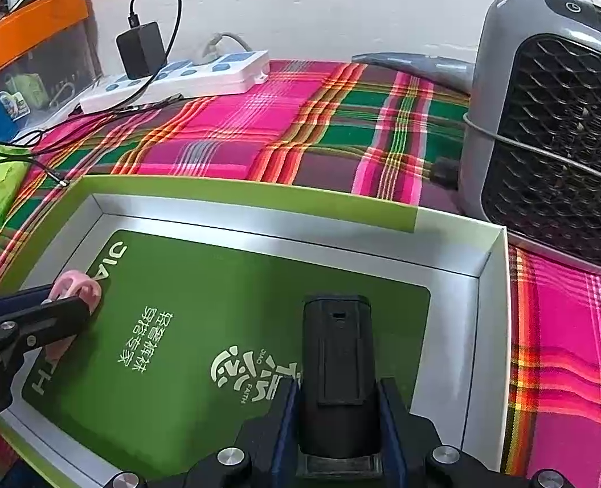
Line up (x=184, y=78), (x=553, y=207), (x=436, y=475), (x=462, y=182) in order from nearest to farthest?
(x=436, y=475) → (x=553, y=207) → (x=462, y=182) → (x=184, y=78)

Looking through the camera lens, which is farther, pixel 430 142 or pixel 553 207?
pixel 430 142

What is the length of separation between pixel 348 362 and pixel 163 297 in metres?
0.099

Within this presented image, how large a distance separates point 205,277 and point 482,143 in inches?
5.57

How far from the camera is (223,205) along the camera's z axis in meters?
0.171

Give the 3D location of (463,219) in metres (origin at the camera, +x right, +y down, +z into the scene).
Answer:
(0.064, -0.011, 0.129)

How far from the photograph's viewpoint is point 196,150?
0.244 m

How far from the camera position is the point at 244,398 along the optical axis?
12.3 centimetres

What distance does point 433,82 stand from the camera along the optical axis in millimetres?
319

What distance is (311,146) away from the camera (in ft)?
0.765

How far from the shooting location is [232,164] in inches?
8.88

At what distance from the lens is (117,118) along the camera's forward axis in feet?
1.148

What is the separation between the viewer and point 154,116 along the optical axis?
32.4cm

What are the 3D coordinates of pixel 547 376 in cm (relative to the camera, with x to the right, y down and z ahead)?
(10.3, 5.2, 11.2)

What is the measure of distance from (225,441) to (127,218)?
0.154 m

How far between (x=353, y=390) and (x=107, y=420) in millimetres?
107

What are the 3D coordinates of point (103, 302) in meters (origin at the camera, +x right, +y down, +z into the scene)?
(-0.105, 0.027, 0.164)

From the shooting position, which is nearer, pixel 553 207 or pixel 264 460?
pixel 264 460

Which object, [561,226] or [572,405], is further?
[561,226]

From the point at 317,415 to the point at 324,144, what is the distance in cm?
19.1

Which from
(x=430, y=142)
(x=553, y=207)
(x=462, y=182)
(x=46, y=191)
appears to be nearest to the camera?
(x=553, y=207)

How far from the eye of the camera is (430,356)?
0.126 meters

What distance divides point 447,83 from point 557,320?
264 millimetres
